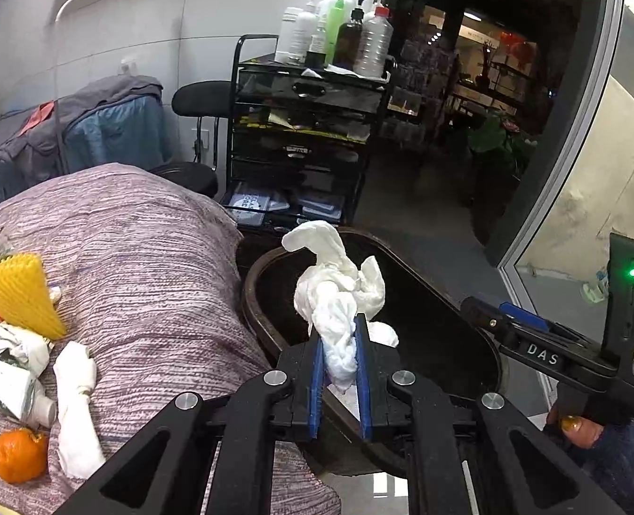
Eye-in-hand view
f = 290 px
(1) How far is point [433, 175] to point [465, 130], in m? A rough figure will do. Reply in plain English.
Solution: distance from point [433, 175] to point [465, 130] is roughly 0.72 m
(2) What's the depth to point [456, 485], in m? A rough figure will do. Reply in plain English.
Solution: In camera coordinates, point [456, 485] has a depth of 0.04 m.
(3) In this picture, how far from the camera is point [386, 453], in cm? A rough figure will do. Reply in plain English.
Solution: Seen from the camera, point [386, 453] lies at a depth of 19 cm.
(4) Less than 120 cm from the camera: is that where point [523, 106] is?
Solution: no
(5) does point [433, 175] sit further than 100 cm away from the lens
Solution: yes
